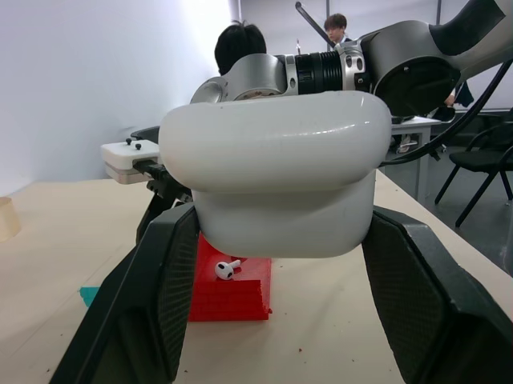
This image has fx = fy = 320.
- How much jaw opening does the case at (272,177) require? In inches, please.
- ~2 inches
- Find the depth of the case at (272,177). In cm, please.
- ~7 centimeters
